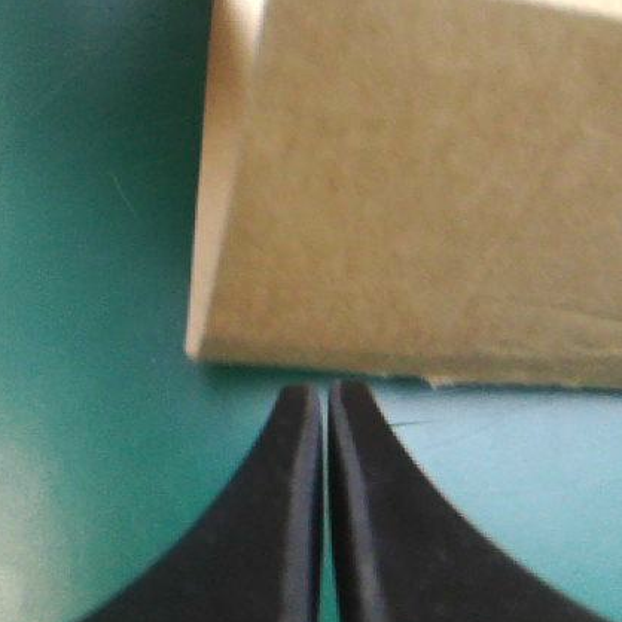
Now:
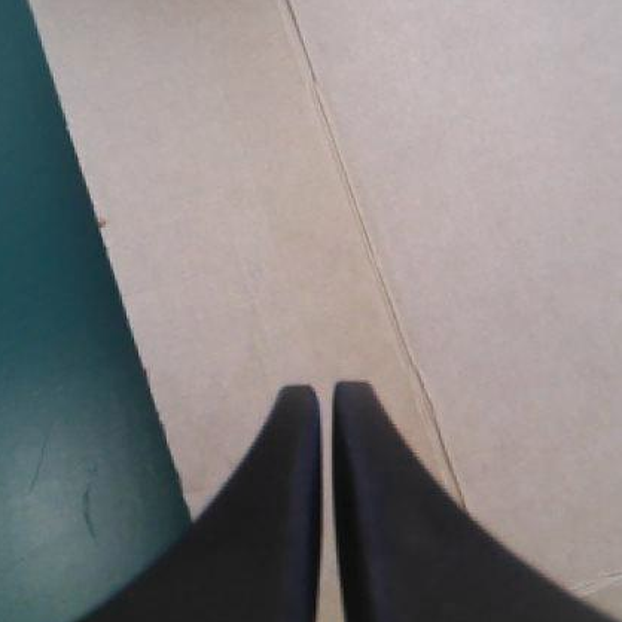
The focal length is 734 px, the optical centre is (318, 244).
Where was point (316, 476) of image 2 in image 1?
on the gripper
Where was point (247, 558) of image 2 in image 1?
on the gripper
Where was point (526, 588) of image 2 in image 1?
on the gripper
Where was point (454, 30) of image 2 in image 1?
out of view
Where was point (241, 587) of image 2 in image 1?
on the gripper
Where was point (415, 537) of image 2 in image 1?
on the gripper
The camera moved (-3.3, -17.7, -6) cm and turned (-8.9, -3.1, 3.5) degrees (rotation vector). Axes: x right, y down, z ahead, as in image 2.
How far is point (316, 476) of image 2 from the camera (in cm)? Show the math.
Match in image 1: it moves with the camera, so can't triangulate
Depth by eye ≈ 9.4 cm
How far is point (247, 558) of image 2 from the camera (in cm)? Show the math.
Match in image 1: it moves with the camera, so can't triangulate
Depth by eye ≈ 7.0 cm
